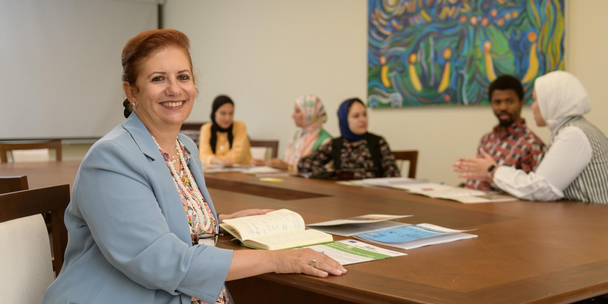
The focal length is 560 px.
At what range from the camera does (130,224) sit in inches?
44.8

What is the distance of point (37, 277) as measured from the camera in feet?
4.22

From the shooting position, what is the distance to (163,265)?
1.15 metres

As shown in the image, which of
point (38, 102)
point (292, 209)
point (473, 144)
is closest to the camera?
point (292, 209)

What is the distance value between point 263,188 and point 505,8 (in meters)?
2.17

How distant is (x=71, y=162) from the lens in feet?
14.7

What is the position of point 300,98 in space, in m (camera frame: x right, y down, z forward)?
(-0.03, -0.46, 4.75)

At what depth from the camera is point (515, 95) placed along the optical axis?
10.9 feet

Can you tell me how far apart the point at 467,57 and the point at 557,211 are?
218 centimetres

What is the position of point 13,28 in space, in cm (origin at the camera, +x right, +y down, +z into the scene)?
(-328, -139, 629)

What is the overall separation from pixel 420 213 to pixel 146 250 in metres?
1.17

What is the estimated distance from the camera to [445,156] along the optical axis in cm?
434

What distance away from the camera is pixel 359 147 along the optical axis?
3.94 meters

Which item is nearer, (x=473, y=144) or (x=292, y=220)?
(x=292, y=220)

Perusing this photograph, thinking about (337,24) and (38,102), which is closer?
(337,24)

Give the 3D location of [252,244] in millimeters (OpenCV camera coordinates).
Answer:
(-136, 245, 1473)

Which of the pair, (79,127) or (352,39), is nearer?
(352,39)

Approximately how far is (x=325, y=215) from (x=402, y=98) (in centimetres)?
278

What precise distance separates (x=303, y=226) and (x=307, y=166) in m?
2.45

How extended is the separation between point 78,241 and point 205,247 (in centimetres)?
30

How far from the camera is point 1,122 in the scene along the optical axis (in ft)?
20.6

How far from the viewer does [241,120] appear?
6.46 meters

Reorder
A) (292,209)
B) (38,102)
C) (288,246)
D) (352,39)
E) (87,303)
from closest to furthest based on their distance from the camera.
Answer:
(87,303), (288,246), (292,209), (352,39), (38,102)
